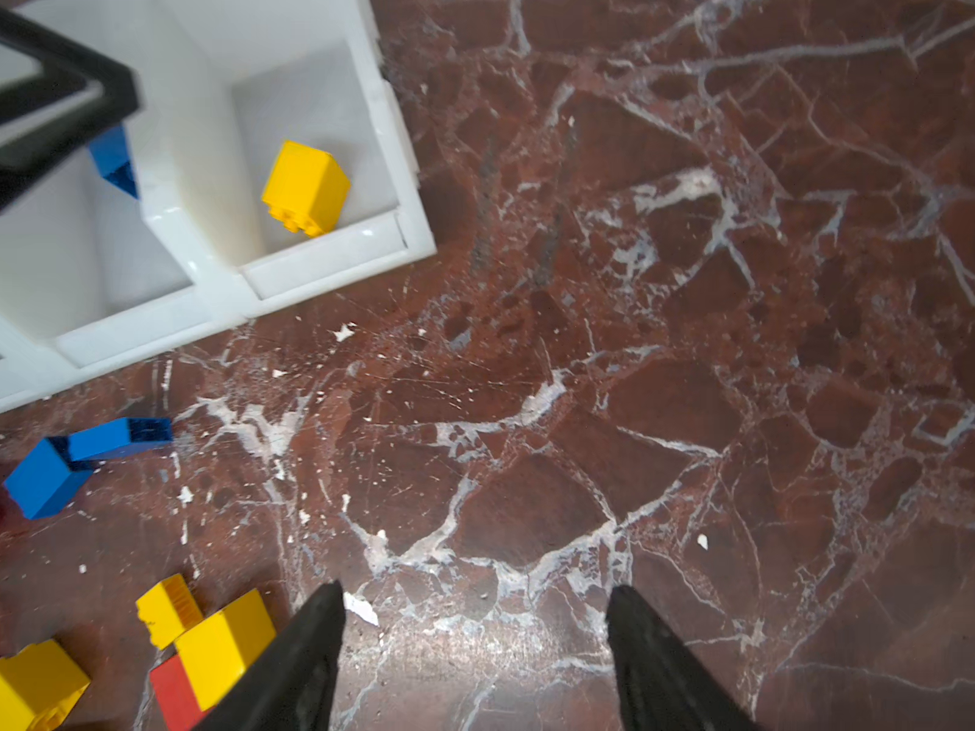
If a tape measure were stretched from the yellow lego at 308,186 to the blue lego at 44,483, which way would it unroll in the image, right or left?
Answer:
left
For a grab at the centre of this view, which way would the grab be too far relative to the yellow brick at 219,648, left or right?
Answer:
right
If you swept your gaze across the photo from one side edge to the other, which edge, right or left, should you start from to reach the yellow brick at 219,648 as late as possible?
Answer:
right
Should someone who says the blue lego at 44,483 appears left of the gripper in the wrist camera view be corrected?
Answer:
no
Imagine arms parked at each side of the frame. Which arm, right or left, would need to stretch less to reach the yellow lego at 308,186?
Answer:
left
